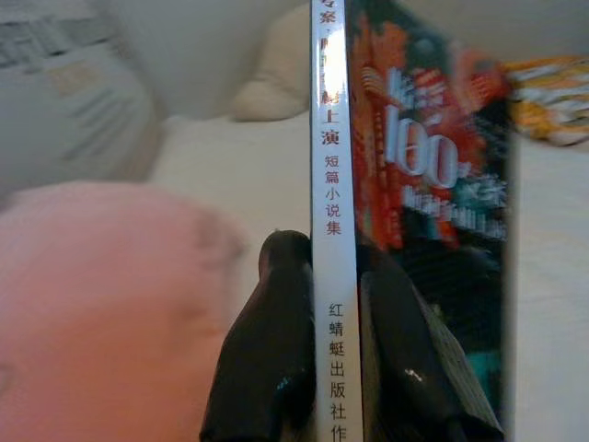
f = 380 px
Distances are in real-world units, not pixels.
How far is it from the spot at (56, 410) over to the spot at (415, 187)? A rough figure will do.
roughly 8 inches
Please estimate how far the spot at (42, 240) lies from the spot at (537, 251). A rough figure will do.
roughly 20 inches
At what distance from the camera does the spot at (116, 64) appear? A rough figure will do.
roughly 34 inches
